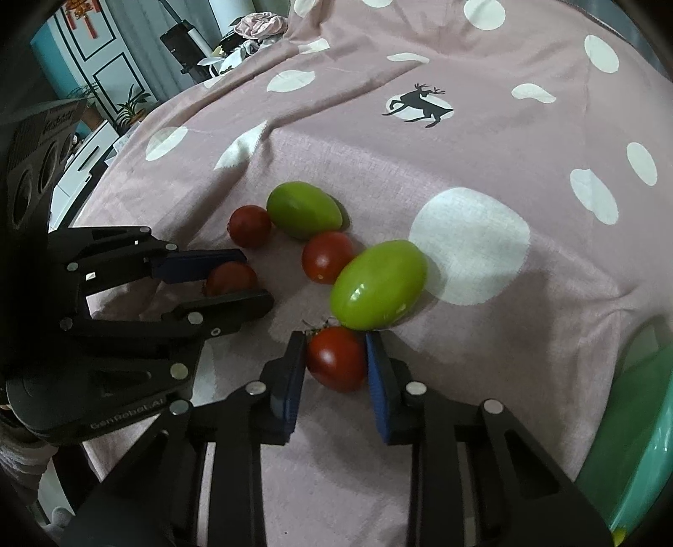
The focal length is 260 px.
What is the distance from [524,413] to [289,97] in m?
0.354

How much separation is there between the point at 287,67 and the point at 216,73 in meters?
0.307

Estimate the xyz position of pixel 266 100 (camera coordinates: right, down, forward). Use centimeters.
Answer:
(-8.9, -21.6, 25.8)

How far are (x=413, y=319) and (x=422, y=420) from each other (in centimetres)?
7.0

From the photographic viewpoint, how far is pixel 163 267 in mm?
117

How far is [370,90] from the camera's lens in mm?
232

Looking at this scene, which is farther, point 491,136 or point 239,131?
point 239,131

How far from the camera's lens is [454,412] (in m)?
0.067

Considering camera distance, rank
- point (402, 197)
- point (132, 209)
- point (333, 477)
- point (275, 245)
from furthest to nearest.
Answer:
point (132, 209) → point (275, 245) → point (402, 197) → point (333, 477)

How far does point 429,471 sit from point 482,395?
0.248 ft

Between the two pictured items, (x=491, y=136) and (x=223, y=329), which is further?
(x=491, y=136)

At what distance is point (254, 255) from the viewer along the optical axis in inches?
6.29

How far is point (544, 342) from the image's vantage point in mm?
100

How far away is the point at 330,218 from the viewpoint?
0.143m

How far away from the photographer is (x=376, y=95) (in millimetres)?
226

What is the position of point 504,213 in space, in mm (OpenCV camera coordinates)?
(88, -33, 114)

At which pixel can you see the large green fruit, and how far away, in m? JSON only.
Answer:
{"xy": [377, 290], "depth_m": 0.107}

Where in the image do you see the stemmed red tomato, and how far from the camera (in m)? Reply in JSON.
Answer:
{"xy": [336, 358], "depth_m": 0.103}

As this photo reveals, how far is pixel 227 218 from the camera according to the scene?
17.1 cm
